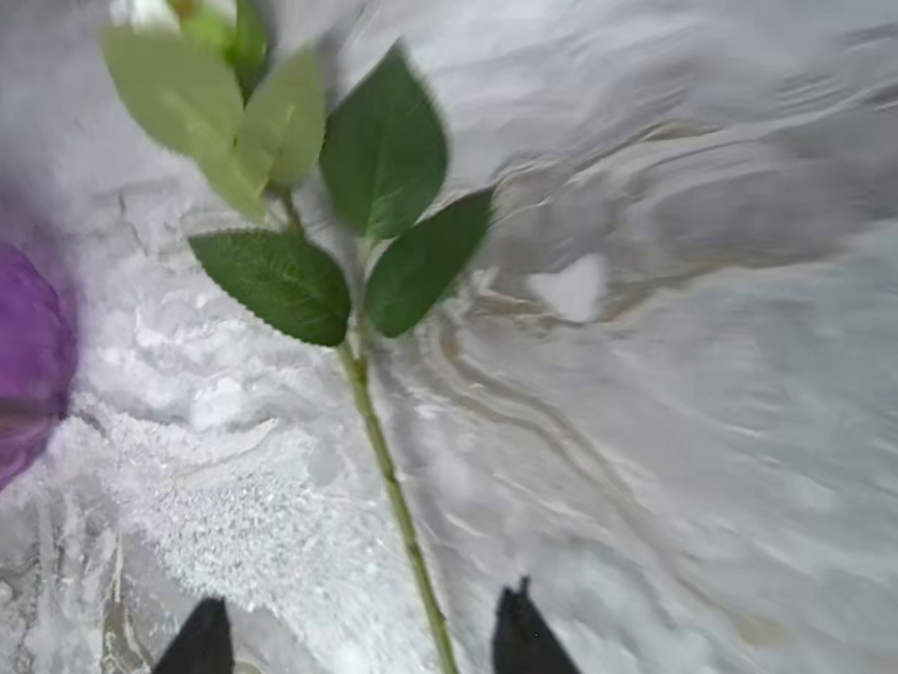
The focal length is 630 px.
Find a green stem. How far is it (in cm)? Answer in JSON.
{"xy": [353, 361], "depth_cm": 20.9}
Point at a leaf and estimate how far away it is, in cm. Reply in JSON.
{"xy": [428, 255], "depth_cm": 20.3}
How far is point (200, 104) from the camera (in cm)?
21.9
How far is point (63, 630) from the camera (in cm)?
23.9
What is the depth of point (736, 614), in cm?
15.6
